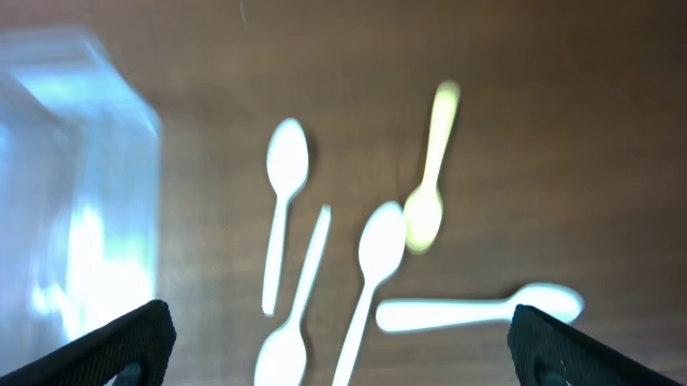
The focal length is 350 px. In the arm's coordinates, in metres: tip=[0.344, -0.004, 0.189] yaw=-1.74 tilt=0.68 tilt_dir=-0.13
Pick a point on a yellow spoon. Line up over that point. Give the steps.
Yellow spoon: pixel (423, 210)
Where the gripper would land: (349, 292)
Gap right in the image ≈ 0.064 m
Gap up in the image ≈ 0.070 m
Image right, in the arm's axes = (cos(yaw), sin(yaw)) = (cos(-1.74), sin(-1.74)) = (-0.168, -0.986)
Image up, in the arm's axes = (-sin(yaw), cos(yaw)) = (0.986, -0.168)
Move = gap right · image right + gap up · image up = 0.064 · (-0.168, -0.986) + 0.070 · (0.986, -0.168) = (0.058, -0.075) m
Goal = tip + move = (0.344, -0.004) + (0.058, -0.075) = (0.402, -0.079) m
Length of the move = √(0.058² + (-0.075)²) = 0.095 m
Lined up already (within 0.02 m)? 0.095 ≥ 0.02, so no
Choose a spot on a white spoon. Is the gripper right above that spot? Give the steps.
White spoon: pixel (406, 315)
Where the gripper would land: (349, 292)
Gap right in the image ≈ 0.048 m
Gap up in the image ≈ -0.018 m
Image right, in the arm's axes = (cos(yaw), sin(yaw)) = (cos(-1.74), sin(-1.74)) = (-0.168, -0.986)
Image up, in the arm's axes = (-sin(yaw), cos(yaw)) = (0.986, -0.168)
Move = gap right · image right + gap up · image up = 0.048 · (-0.168, -0.986) + (-0.018) · (0.986, -0.168) = (-0.026, -0.044) m
Goal = tip + move = (0.344, -0.004) + (-0.026, -0.044) = (0.318, -0.048) m
Length of the move = √((-0.026)² + (-0.044)²) = 0.051 m
Lined up (within 0.02 m)? 0.051 ≥ 0.02, so no
